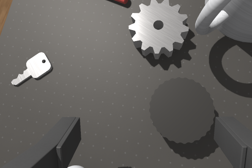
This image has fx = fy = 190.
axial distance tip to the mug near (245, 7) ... 3.2 cm
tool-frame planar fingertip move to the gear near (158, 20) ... right: 1.4 cm and up: 6.9 cm
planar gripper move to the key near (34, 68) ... left: 11.0 cm and up: 2.2 cm
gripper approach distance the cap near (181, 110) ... 3.0 cm
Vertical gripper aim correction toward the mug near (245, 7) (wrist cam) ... up
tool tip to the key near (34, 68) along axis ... 7.9 cm
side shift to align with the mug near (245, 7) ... right: 7.2 cm
